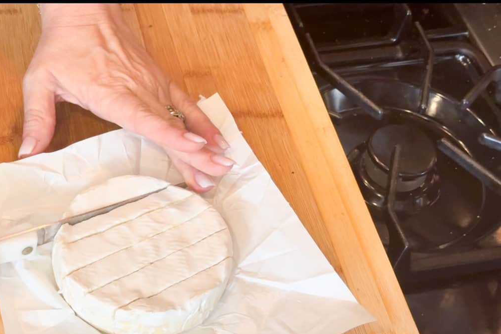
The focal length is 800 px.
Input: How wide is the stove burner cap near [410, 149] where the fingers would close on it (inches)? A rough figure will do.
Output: 2 inches
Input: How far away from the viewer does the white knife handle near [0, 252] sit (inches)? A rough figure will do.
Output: 20 inches
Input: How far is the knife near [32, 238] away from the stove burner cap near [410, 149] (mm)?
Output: 309 millimeters
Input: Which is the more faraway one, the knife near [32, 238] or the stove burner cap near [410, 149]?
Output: The stove burner cap
